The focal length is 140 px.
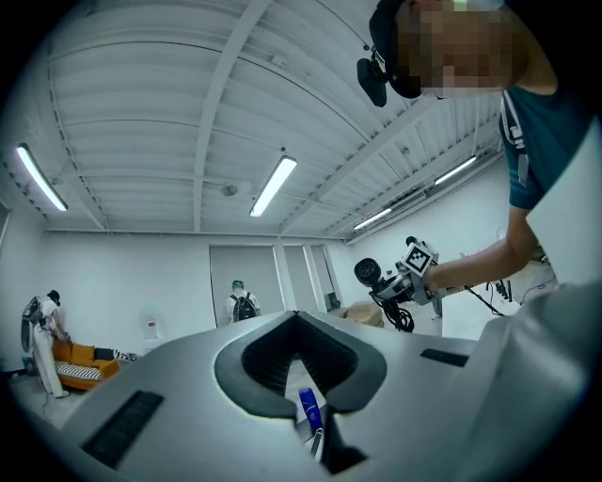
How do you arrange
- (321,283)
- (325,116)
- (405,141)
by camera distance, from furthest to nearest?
(321,283), (405,141), (325,116)

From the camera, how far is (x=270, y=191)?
1.789 metres

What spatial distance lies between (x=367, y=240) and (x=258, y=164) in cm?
431.7

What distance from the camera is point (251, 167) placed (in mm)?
1715

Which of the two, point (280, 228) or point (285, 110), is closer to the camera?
point (285, 110)

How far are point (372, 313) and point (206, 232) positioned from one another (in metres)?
3.705

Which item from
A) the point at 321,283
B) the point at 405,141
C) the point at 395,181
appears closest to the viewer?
the point at 405,141

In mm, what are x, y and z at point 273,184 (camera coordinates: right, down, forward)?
(-323, -713, 1676)

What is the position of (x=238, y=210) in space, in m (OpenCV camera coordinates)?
(-1.145, -0.585, 2.525)

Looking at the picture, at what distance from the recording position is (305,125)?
52.53 inches

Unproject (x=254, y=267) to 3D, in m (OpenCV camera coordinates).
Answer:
(-1.049, 0.620, 3.210)

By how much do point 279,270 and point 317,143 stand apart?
2.835 meters

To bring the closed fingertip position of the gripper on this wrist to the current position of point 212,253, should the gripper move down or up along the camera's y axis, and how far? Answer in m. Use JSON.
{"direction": "down", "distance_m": 0.209}

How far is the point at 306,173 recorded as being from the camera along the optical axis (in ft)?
6.862

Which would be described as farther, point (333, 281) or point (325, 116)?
point (333, 281)

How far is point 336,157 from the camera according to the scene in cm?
188.2

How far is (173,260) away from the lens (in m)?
2.163

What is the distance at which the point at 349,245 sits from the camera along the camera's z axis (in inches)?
206.19

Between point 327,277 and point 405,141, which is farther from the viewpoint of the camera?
point 327,277

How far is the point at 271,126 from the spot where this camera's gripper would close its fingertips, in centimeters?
175.1

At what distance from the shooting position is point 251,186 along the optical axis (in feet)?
5.503

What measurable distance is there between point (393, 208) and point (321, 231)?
2321 millimetres

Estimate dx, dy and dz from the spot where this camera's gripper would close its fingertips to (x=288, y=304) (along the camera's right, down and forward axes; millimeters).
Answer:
(-271, 1461, 3120)

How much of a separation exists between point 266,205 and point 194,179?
103.5 cm

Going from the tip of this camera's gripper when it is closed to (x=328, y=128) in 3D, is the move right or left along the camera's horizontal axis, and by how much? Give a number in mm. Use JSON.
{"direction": "right", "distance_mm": 343}

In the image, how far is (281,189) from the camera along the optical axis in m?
2.304

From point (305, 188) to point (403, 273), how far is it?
235.5 cm
